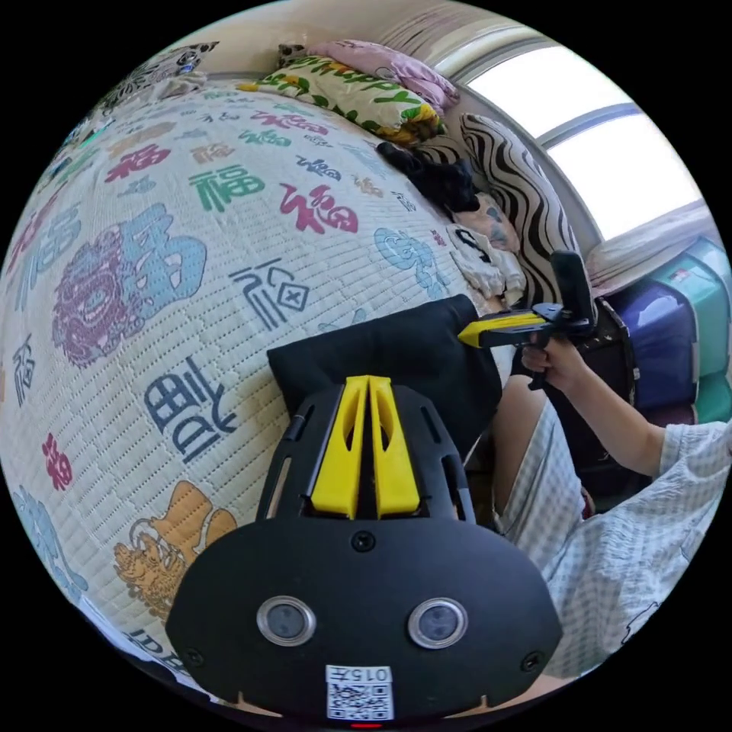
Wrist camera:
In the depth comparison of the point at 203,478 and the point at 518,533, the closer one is the point at 203,478.
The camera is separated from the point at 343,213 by 11.1 inches.
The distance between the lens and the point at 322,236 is 9.8 inches.
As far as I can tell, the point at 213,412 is 5.8 inches from the camera.
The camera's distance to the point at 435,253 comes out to 16.0 inches.
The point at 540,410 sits 15.5 inches from the camera.
